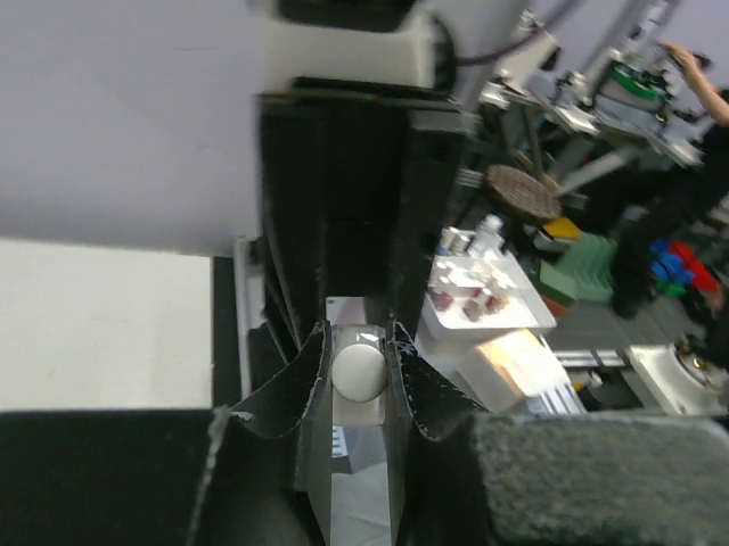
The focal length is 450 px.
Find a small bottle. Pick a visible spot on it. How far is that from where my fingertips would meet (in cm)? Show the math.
Where the fingertips would meet: at (360, 331), depth ≈ 14.9 cm
Small bottle: at (441, 296), depth ≈ 77.8 cm
Ahead = object depth - fingertip depth = 77.8 - 14.9 = 62.9 cm
Right of the fingertips ≈ 13.3 cm
Down from the fingertips ≈ 1.1 cm
Straight-line distance = √(ahead² + right² + down²) = √(62.9² + 13.3² + 1.1²) = 64.3 cm
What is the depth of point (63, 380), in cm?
52.0
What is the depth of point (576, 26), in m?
2.077
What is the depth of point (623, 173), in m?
2.386
